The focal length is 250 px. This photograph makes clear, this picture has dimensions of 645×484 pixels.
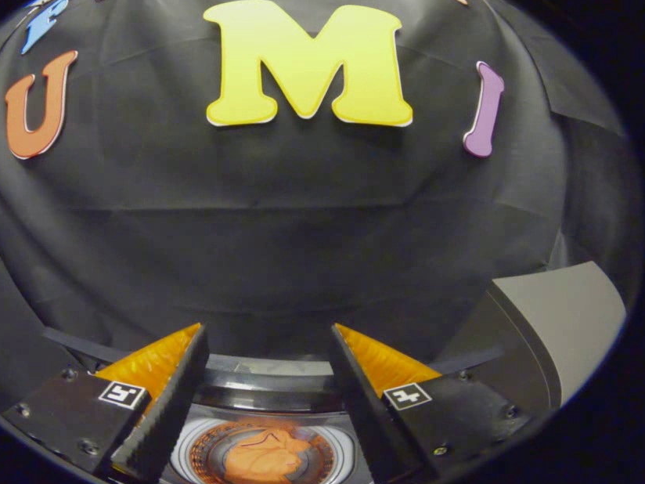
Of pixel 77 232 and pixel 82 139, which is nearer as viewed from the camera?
pixel 82 139

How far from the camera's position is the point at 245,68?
27.9 cm

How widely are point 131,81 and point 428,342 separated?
115.9 cm

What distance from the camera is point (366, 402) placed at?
0.08 metres

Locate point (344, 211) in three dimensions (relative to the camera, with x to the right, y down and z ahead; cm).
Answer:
(4.3, -6.3, 46.6)

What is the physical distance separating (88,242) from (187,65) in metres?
0.49

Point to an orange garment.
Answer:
(263, 458)

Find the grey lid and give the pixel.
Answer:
[564, 316]

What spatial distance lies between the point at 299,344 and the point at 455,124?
2.437 feet

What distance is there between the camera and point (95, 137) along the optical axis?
0.922ft

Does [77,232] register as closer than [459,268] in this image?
Yes

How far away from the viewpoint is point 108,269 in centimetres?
44.3

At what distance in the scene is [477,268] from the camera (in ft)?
2.13

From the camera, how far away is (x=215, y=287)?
52.0 cm

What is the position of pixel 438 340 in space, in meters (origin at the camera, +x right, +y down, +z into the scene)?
(0.451, 0.412, 0.796)

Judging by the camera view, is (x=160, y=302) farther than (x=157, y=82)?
Yes

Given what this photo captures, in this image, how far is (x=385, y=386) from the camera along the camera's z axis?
0.09 metres

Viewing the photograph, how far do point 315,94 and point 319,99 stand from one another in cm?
1.2

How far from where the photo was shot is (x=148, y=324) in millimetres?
567
